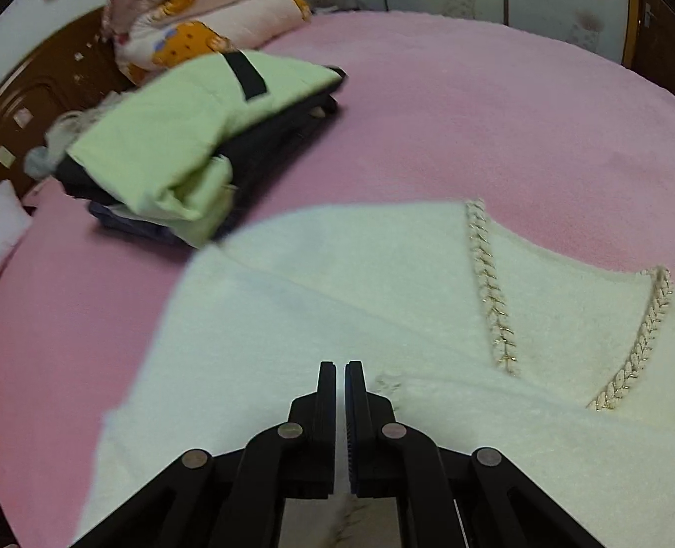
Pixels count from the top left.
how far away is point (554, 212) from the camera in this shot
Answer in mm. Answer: ~190 millimeters
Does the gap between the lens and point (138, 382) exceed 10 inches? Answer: nope
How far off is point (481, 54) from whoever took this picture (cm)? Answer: ~44.2 centimeters
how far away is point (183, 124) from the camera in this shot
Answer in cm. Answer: ~22.2 centimeters
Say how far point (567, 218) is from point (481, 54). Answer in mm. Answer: ~487 millimeters
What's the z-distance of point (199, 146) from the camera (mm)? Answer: ~210 millimeters
